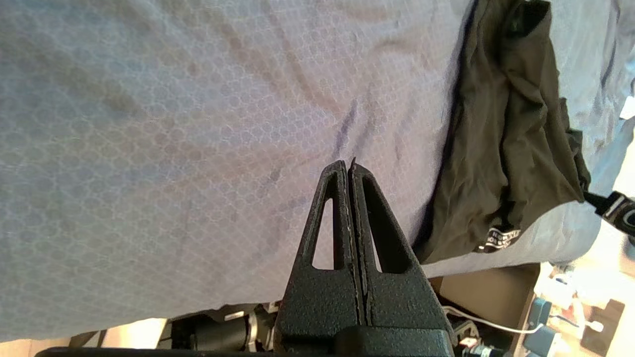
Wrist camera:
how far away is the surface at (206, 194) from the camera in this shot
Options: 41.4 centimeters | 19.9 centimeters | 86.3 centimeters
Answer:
19.9 centimeters
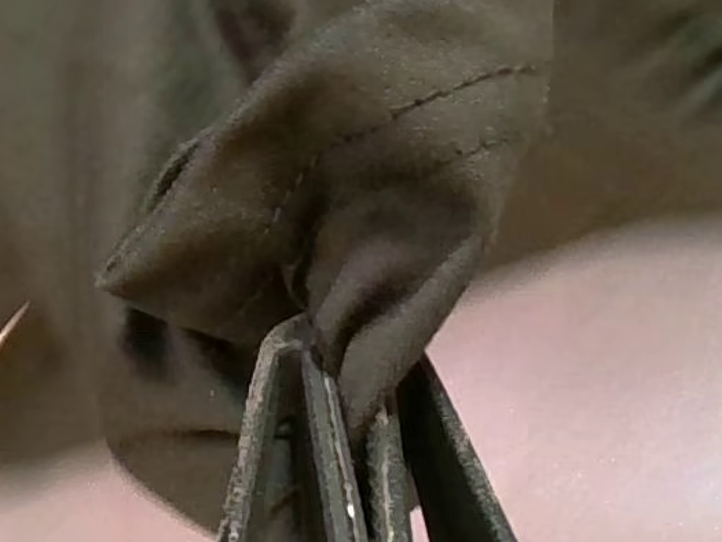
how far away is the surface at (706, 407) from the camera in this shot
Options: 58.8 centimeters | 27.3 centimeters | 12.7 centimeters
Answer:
27.3 centimeters
